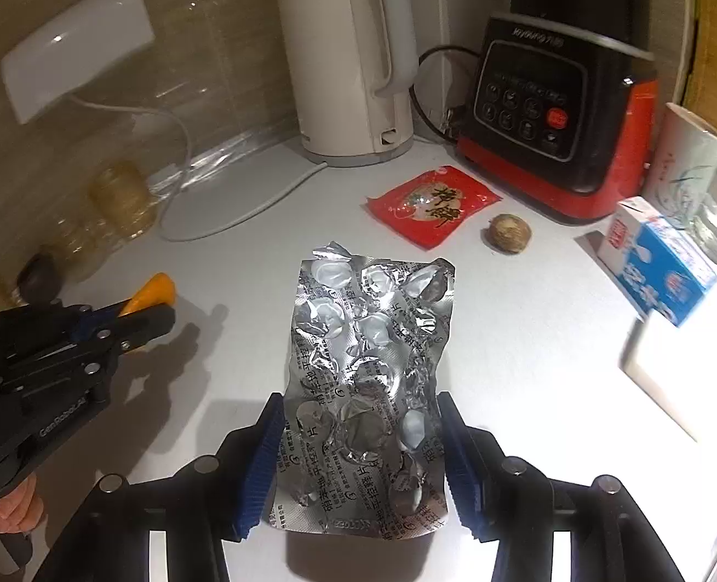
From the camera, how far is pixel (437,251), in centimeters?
around 27.8 centimeters

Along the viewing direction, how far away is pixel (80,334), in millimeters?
around 130 millimeters

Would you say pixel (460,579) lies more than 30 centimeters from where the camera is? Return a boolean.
false

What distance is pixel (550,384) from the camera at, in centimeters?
around 18.9 centimeters

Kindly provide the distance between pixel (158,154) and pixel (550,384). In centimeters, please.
around 51.0 centimeters

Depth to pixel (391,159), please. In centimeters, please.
around 38.8 centimeters

